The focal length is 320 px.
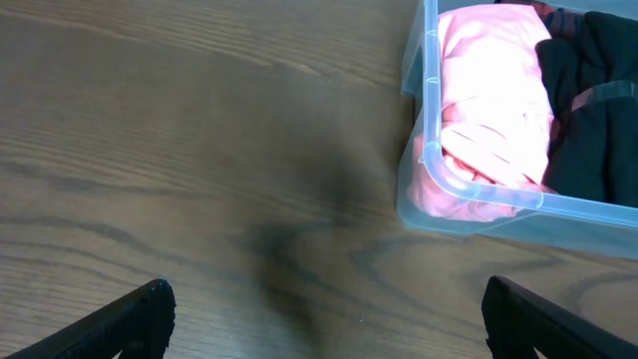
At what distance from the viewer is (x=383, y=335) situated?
0.939ft

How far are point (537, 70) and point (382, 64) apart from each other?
7.43 inches

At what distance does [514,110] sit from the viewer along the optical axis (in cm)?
24.8

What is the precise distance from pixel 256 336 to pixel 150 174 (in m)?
0.19

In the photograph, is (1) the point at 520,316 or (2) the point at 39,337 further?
(2) the point at 39,337

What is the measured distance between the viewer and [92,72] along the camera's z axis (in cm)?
37.4

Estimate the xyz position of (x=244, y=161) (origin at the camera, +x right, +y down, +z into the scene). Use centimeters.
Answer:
(-8.2, -2.0, 34.5)

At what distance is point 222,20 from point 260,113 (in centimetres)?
15.9

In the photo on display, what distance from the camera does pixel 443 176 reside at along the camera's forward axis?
21.1cm

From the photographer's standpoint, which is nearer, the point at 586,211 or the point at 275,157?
the point at 586,211

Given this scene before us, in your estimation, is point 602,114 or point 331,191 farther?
point 331,191

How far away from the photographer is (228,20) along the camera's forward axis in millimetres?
429

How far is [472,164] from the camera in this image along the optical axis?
23.8cm

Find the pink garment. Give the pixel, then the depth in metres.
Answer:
(494,110), 0.245 metres

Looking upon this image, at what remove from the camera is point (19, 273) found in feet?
0.92

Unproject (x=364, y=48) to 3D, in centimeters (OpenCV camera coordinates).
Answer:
(5.7, -17.6, 43.0)

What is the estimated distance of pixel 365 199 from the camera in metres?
0.34

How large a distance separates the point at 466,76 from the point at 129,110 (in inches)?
13.60
